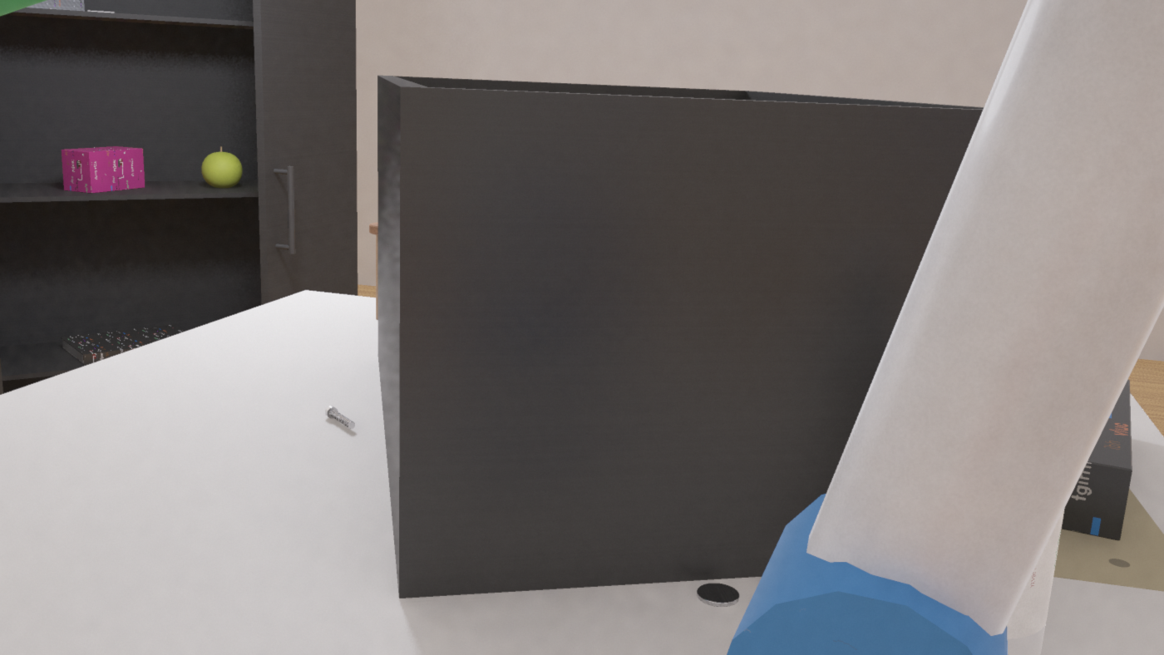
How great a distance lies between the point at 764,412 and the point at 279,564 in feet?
0.772

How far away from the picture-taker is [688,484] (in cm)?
48.1

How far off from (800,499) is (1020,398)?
0.310 metres

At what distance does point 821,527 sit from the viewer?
226 mm

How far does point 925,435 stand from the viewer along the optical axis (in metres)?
0.202

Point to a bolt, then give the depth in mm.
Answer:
(338, 416), 685 mm

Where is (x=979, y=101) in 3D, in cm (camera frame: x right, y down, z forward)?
(134.3, -76.4, 357.5)

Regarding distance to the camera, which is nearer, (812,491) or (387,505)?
(812,491)

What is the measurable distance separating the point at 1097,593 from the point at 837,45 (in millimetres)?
3392

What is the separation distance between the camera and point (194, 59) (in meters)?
2.079

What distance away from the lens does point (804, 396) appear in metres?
0.483

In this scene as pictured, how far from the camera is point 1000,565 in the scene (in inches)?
8.09

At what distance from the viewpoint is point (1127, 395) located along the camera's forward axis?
0.685 meters

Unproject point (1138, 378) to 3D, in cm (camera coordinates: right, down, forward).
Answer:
(177.8, 16.3, 337.5)

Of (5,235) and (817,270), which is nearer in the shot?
(817,270)

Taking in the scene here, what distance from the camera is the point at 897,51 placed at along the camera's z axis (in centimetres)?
360.2

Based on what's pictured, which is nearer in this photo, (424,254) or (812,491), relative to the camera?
(424,254)

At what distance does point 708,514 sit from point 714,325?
0.090 metres
